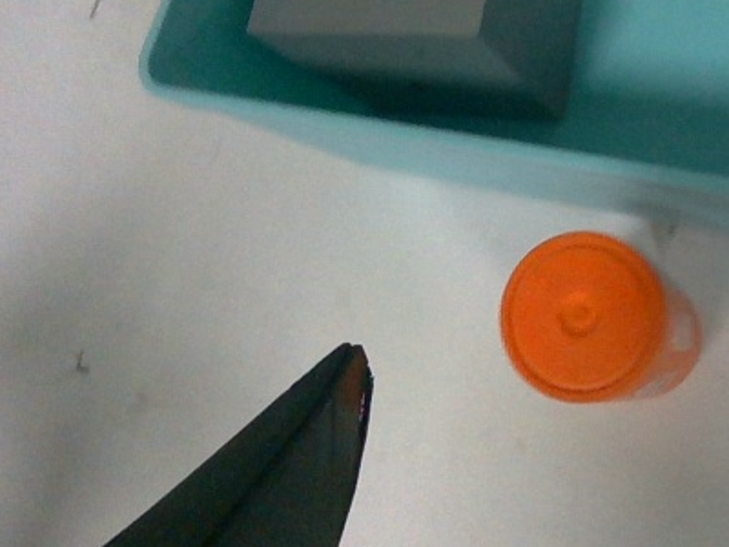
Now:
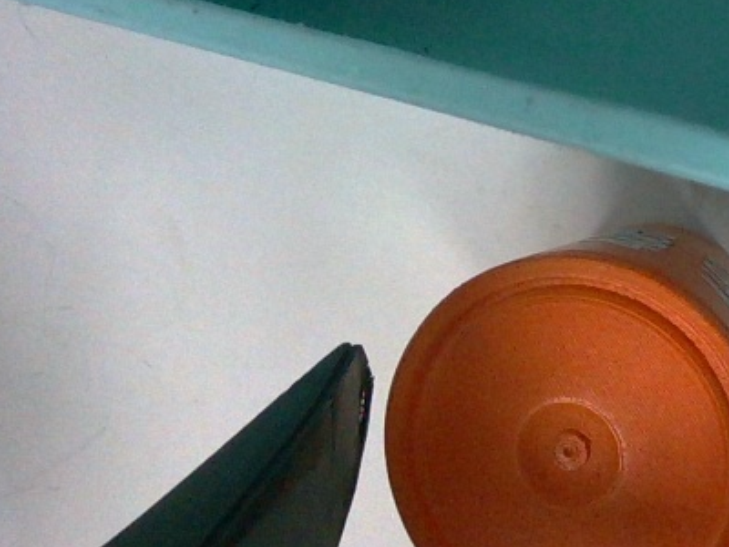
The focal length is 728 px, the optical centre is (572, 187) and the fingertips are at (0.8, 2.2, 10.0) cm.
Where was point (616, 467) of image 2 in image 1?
[599, 318]
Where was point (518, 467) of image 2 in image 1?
[555, 322]
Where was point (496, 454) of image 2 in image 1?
[546, 317]
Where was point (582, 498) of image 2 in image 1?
[583, 333]
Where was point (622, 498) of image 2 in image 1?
[601, 332]
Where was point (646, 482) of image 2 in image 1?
[611, 324]
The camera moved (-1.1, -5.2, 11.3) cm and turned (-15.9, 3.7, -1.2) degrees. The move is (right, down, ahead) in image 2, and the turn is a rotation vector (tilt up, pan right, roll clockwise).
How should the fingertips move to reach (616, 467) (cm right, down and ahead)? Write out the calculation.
Same point in image 1: (599, 318)
Lens distortion: small
Corrected for the turn = (599, 318) rotated by (15.9, -3.7, 1.2) degrees = (551, 114)
Parallax in y = 114 - 467 = -353 px
Pixels from centre = 114 - 187 = -73 px
Depth = (focal length * move down - pixels from centre * move ahead) / parallax = (728 * (-5.2) - (-73) * 11.3) / (-353) = (-3785.6 - (-824.9)) / (-353) = -2960.7 / (-353) = 8.4 cm
Right of the camera = (x - centre x) * depth / focal length = (616 - 572) * 8.4 / 728 = 0.5 cm
Down from the camera = (y - centre y) * depth / focal length = (467 - 187) * 8.4 / 728 = 3.2 cm
Offset = (right, down, depth) - fingertips = (0.5, 3.2, 8.4) - (0.8, 2.2, 10.0) = (-0.3, 1.0, -1.6) cm
Would the fingertips close on that exact spot? yes
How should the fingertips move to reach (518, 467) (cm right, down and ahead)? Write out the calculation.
Same point in image 1: (555, 322)
Lens distortion: small
Corrected for the turn = (555, 322) rotated by (15.9, -3.7, 1.2) degrees = (507, 117)
Parallax in y = 117 - 467 = -350 px
Pixels from centre = 117 - 187 = -70 px
Depth = (focal length * move down - pixels from centre * move ahead) / parallax = (728 * (-5.2) - (-70) * 11.3) / (-350) = (-3785.6 - (-791)) / (-350) = -2994.6 / (-350) = 8.6 cm
Right of the camera = (x - centre x) * depth / focal length = (518 - 572) * 8.6 / 728 = -0.6 cm
Down from the camera = (y - centre y) * depth / focal length = (467 - 187) * 8.6 / 728 = 3.3 cm
Offset = (right, down, depth) - fingertips = (-0.6, 3.3, 8.6) - (0.8, 2.2, 10.0) = (-1.4, 1.1, -1.4) cm
Would the fingertips close on that exact spot? yes
